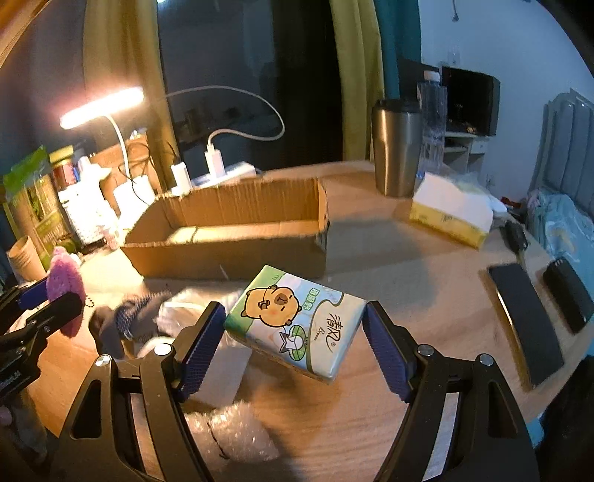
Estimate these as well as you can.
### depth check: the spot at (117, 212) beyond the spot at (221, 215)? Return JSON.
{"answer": true}

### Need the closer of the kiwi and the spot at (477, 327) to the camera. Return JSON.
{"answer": null}

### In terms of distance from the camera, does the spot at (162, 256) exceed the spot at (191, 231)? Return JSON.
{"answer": false}

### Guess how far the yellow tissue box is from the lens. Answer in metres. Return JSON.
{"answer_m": 0.248}

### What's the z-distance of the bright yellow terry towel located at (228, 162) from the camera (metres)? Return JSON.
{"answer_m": null}

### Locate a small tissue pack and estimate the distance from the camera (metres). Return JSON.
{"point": [293, 323], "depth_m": 0.108}

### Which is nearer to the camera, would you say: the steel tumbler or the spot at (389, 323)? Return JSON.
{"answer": "spot at (389, 323)"}

